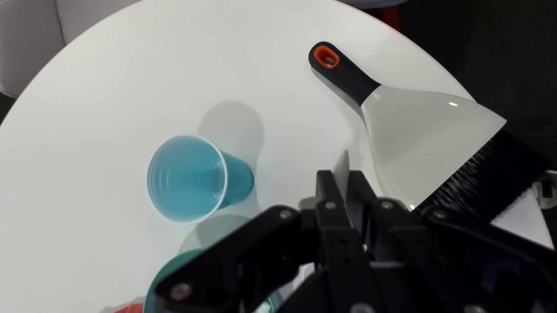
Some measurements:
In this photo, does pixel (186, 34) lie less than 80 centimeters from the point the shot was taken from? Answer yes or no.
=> Yes
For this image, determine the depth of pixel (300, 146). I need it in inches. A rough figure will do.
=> Approx. 17 inches
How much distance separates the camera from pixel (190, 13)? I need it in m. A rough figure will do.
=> Approx. 0.50 meters
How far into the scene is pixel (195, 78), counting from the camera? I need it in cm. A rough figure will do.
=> Approx. 49 centimeters
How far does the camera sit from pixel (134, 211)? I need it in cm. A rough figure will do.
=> Approx. 49 centimeters
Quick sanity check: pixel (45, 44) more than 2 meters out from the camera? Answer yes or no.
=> No
